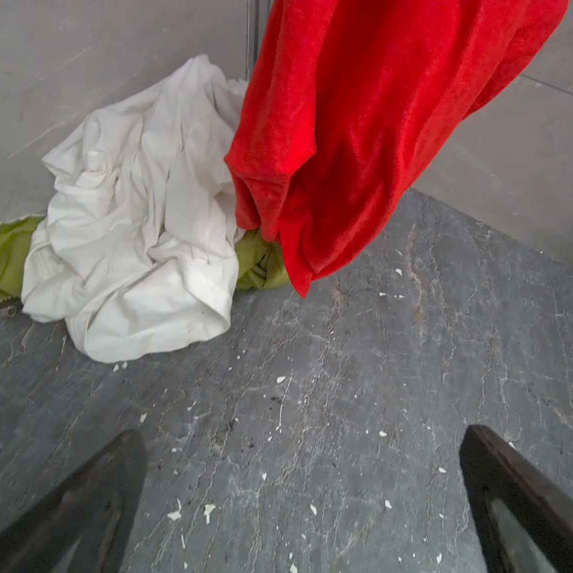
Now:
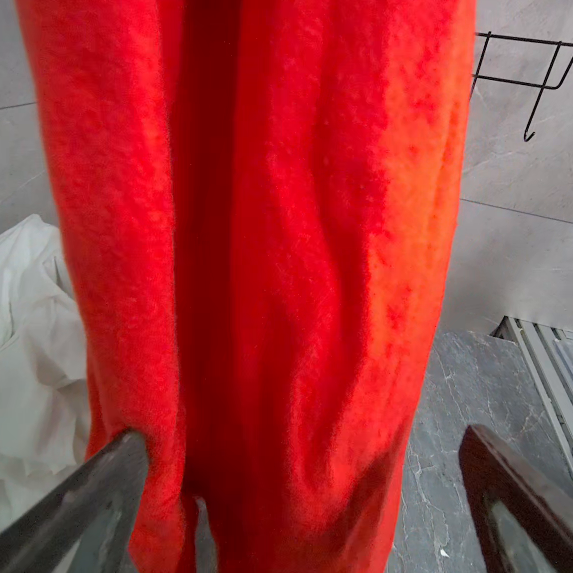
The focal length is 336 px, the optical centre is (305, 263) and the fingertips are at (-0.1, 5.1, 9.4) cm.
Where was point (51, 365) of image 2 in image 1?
[207, 174]
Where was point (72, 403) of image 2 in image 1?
[222, 207]
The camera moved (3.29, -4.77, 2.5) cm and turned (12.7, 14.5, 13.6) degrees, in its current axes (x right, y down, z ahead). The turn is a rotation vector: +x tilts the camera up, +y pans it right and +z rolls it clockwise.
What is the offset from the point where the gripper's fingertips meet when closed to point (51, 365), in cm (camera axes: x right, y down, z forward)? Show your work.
Same point in image 1: (207, 174)
Lens distortion: small, but non-square pixels can throw off triangulation
Depth ~ 26.7 cm
Right of the camera ~ -20.2 cm
Down from the camera ~ 7.6 cm
From the fingertips = (right, down, depth) - fingertips = (-20.2, 7.6, 26.7) - (-0.1, 5.1, 9.4) = (-20.1, 2.5, 17.3) cm
Between the fingers? no
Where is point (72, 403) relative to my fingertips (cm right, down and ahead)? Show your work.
Same point in image 1: (222, 207)
Lens distortion: small, but non-square pixels can throw off triangulation
Depth ~ 27.1 cm
Right of the camera ~ -18.8 cm
Down from the camera ~ 10.5 cm
From the fingertips = (right, down, depth) - fingertips = (-18.8, 10.5, 27.1) - (-0.1, 5.1, 9.4) = (-18.7, 5.4, 17.7) cm
Between the fingers? no
